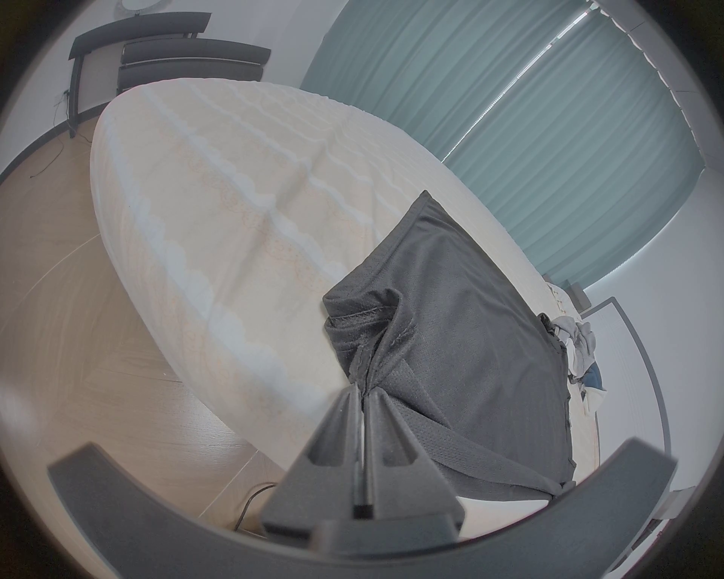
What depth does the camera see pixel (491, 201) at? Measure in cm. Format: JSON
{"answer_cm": 127.2}

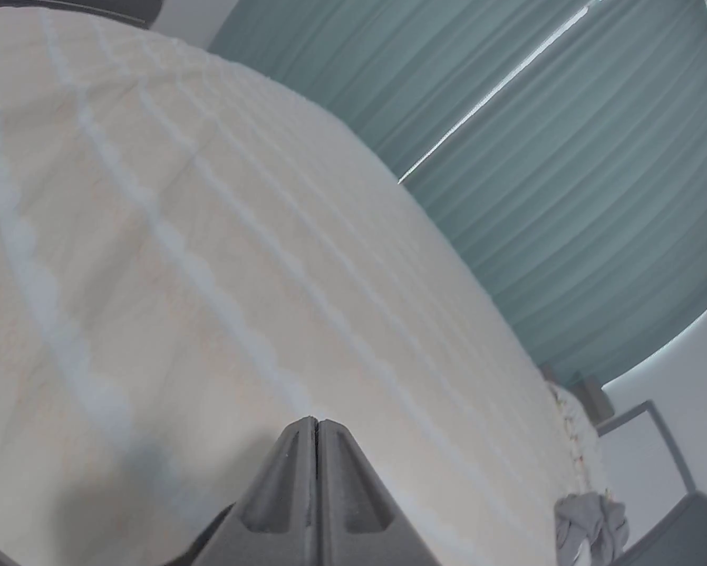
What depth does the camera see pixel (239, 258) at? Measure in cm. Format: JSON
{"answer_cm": 16.9}

